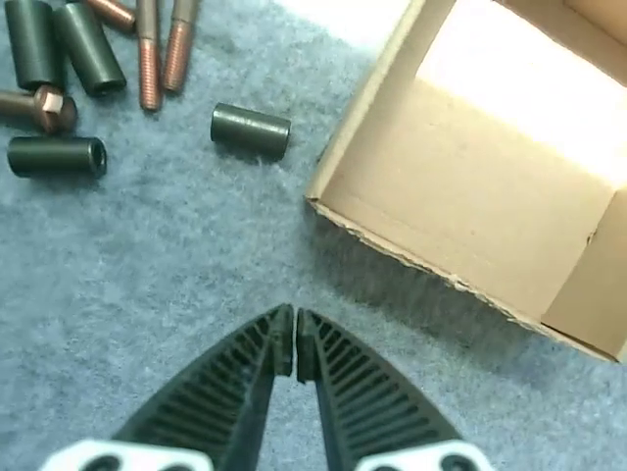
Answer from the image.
Guess how far the surface at 117,212 is from the lens. In centimeters, please. Round it.
The surface at 117,212 appears at a camera distance of 20 cm.
Report the depth value at the single sleeve @ 251,131. In centimeters, please. Round it.
The depth at the single sleeve @ 251,131 is 20 cm.
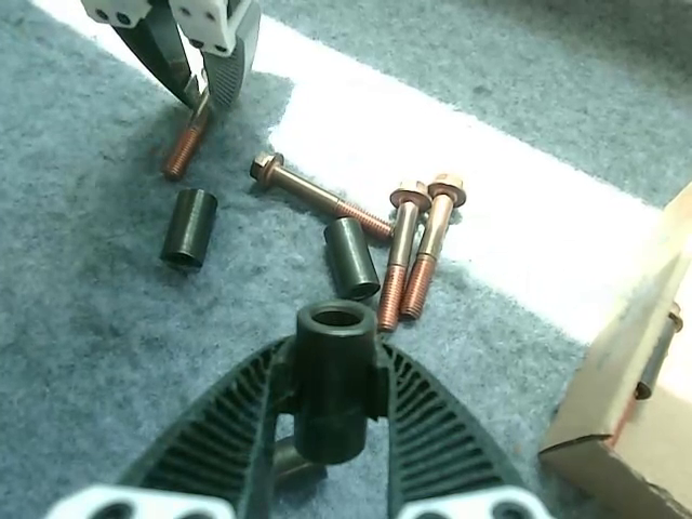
Guess how far the surface at 383,88 is from the lens. In centimeters, please. Round it.
The surface at 383,88 appears at a camera distance of 28 cm.
Report the depth value at the black sleeve @ 336,390. In centimeters, please. Round it.
The depth at the black sleeve @ 336,390 is 11 cm.
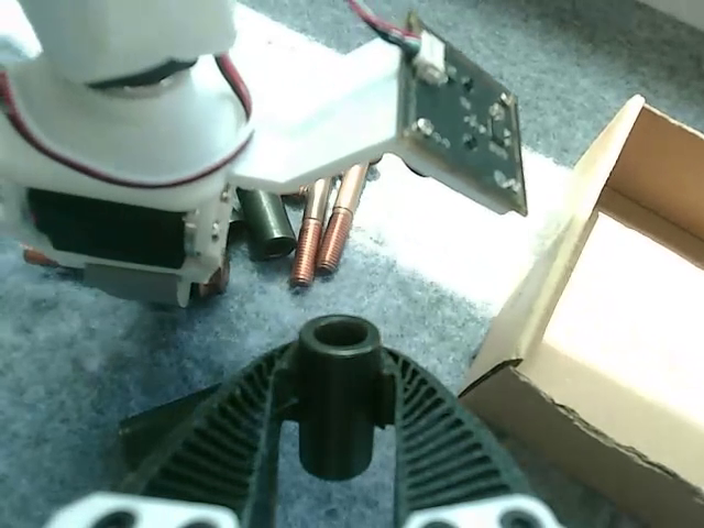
Guess how far the surface at 47,78 is from the lens. In centimeters, please. Round it.
The surface at 47,78 appears at a camera distance of 10 cm.
Report the depth value at the cardboard box @ 550,413. In centimeters, please. Round it.
The depth at the cardboard box @ 550,413 is 15 cm.
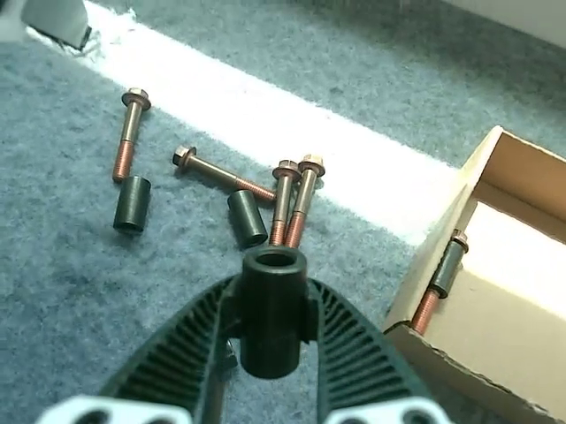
Guess how far the black held sleeve @ 274,310 is from the lens. In centimeters, please. Round it.
The black held sleeve @ 274,310 appears at a camera distance of 11 cm.
Report the depth value at the surface at 170,165. In centimeters, please. Round it.
The depth at the surface at 170,165 is 28 cm.
